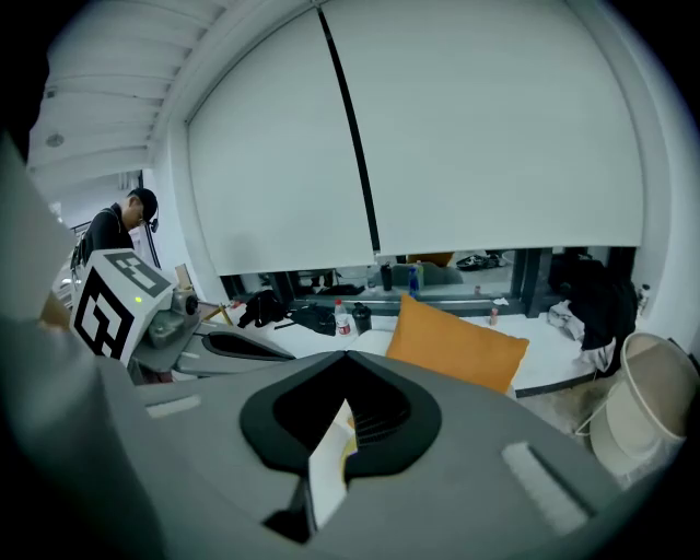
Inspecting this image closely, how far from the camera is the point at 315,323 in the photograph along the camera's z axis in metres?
0.975

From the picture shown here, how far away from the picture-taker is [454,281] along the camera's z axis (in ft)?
4.065

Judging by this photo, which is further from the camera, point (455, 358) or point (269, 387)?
point (455, 358)

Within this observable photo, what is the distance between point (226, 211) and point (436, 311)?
150.2 cm

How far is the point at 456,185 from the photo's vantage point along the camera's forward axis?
51.8cm

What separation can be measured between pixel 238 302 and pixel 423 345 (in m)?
1.888

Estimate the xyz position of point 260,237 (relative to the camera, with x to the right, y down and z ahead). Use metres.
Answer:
(-0.603, -0.268, 1.013)

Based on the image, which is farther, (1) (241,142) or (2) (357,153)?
(1) (241,142)

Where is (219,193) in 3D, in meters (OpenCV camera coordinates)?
(-1.057, -0.682, 1.035)

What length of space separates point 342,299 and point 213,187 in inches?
56.11

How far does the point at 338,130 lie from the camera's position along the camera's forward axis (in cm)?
59.1

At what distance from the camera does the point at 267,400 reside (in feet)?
0.177

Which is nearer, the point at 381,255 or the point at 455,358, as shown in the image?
the point at 455,358

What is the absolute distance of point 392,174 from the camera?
0.595 metres

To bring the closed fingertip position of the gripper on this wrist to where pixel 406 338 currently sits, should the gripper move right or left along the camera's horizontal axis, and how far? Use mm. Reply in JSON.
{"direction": "right", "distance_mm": 153}

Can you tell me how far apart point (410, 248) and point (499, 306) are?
61.1 cm

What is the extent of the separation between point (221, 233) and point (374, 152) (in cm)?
137.7

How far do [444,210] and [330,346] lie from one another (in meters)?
0.815

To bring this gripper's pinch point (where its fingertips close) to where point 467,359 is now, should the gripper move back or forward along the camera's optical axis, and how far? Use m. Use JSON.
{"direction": "forward", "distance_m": 0.230}

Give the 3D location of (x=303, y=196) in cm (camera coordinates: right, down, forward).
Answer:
(-24.3, -41.9, 78.2)

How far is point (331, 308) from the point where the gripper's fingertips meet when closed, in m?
0.989

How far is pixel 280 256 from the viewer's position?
3.295 feet

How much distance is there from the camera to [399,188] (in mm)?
607

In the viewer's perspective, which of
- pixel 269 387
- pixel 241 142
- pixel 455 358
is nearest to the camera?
pixel 269 387

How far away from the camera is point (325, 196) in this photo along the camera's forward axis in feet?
2.424

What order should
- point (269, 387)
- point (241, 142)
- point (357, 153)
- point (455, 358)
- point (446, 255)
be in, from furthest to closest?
point (446, 255), point (241, 142), point (357, 153), point (455, 358), point (269, 387)

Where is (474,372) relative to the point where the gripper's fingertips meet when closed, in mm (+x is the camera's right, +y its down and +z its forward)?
(314, 183, 215)
